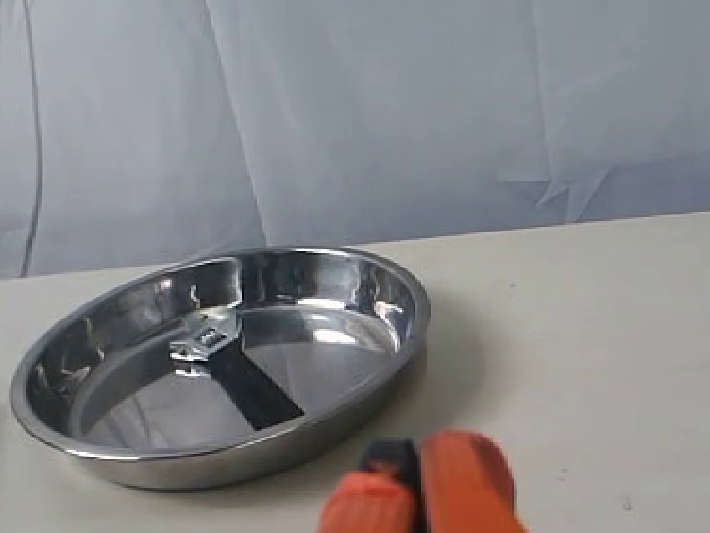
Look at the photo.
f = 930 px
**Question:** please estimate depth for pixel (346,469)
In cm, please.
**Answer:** about 46.8 centimeters

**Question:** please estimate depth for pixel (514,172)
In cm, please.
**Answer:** about 74.5 centimeters

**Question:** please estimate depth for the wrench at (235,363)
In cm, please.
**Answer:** about 57.5 centimeters

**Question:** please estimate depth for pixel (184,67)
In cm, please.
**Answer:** about 73.8 centimeters

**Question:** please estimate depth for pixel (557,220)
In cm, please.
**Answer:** about 76.1 centimeters

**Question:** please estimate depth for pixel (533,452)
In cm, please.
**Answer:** about 45.8 centimeters

